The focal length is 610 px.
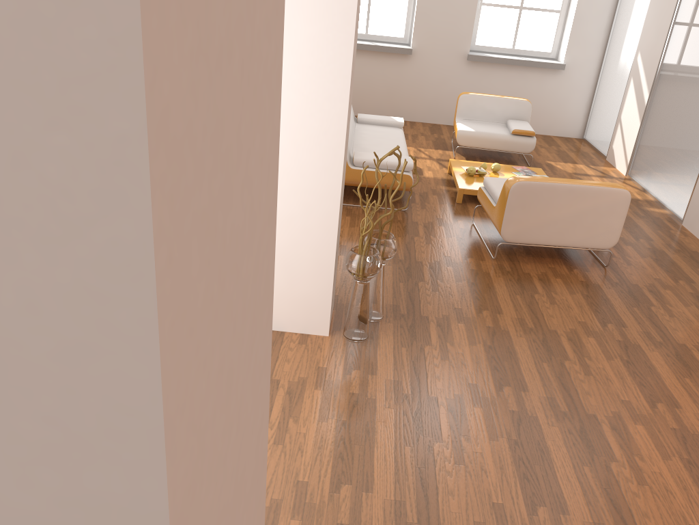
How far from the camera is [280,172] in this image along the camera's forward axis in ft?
10.1

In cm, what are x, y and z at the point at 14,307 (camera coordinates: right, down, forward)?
(-23, 3, 41)

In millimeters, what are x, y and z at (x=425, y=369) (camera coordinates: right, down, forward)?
(411, 576, 3266)

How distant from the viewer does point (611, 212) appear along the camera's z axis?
4.45 metres

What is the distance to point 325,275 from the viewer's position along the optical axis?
331 centimetres

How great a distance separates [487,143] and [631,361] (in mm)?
4020

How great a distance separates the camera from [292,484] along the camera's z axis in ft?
8.07

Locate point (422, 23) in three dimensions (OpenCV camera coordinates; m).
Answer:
(0.99, -3.25, 8.26)

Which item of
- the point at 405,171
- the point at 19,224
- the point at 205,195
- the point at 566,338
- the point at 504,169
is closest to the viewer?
the point at 19,224

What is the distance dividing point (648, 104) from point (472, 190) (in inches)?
105

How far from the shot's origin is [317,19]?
2.75m

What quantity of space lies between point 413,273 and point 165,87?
13.1ft

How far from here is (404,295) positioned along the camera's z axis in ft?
13.1

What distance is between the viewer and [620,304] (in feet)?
13.6

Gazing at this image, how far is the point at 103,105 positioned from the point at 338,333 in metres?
3.20

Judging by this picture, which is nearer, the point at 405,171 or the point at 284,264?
the point at 284,264

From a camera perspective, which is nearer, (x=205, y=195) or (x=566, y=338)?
(x=205, y=195)

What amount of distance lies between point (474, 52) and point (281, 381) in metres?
6.96

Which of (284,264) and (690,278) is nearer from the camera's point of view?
(284,264)

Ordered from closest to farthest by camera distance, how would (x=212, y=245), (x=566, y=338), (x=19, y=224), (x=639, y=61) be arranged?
(x=19, y=224) < (x=212, y=245) < (x=566, y=338) < (x=639, y=61)

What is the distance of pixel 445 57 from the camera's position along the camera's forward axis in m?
8.42

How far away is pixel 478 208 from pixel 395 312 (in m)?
2.27

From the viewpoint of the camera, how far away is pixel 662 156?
20.8 feet
